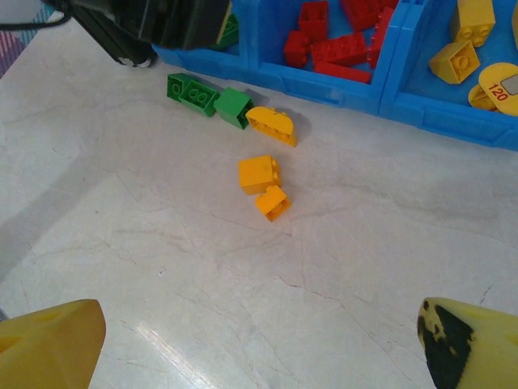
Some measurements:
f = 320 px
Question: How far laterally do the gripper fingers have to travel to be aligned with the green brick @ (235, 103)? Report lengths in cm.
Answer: 2.8cm to the left.

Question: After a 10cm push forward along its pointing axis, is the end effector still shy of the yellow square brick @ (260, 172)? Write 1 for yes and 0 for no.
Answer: 1

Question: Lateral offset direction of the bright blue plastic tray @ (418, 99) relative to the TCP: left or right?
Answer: Right.

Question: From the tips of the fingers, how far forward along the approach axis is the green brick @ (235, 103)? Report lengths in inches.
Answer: ~13.1in.

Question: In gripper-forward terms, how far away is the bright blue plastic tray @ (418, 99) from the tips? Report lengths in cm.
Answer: ~24.7cm.

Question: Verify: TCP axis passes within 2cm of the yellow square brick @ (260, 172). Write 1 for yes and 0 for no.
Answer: 0

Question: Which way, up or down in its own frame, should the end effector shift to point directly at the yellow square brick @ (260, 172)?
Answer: Down.

